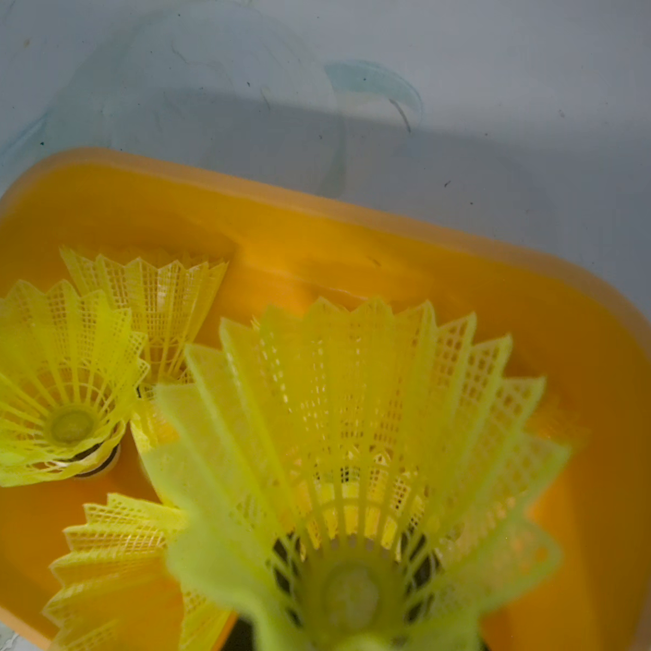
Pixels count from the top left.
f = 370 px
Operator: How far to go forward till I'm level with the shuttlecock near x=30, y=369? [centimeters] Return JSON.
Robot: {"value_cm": 5.2}
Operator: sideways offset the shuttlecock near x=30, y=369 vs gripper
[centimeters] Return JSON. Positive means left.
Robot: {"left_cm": 11.5}
